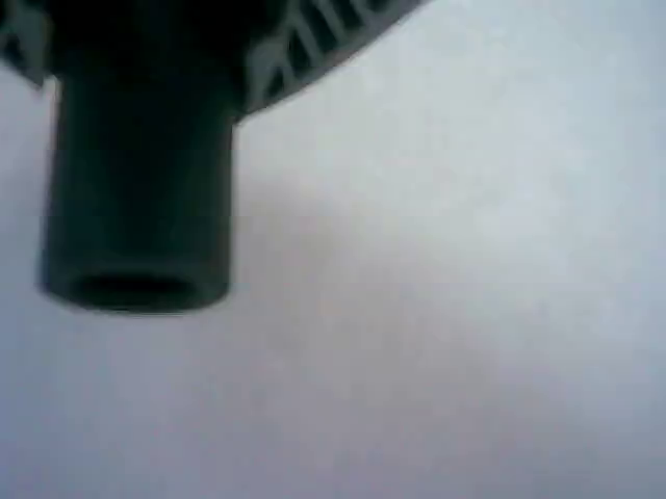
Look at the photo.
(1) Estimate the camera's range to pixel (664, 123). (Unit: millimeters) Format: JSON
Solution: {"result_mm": 137}
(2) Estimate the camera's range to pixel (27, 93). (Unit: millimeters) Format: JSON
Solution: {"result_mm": 146}
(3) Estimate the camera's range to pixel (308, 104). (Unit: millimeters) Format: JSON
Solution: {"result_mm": 141}
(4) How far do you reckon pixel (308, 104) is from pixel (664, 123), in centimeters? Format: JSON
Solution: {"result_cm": 10.4}
